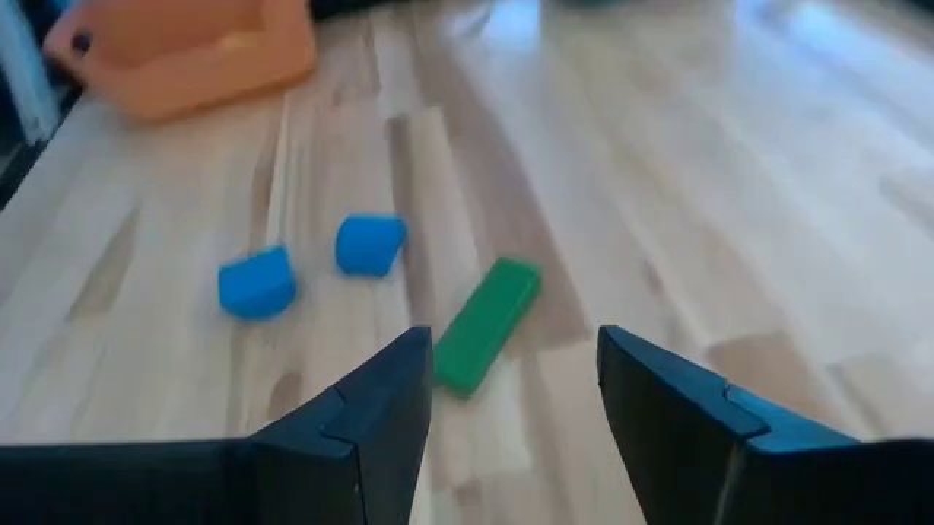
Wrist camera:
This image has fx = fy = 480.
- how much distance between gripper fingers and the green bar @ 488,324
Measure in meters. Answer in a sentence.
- Distance is 0.118 m.
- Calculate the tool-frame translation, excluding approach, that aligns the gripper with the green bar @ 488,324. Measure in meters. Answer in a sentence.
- Go 0.005 m left and 0.051 m down.
